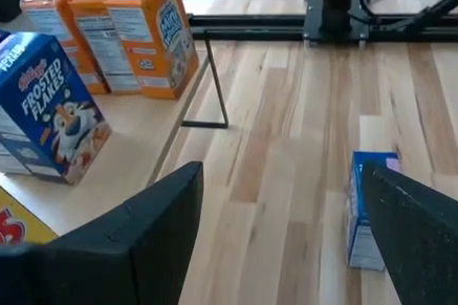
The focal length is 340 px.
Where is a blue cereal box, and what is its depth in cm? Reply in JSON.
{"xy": [21, 90], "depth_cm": 25.4}
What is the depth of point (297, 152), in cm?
49.9
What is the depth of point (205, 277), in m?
0.39
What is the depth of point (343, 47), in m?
0.67
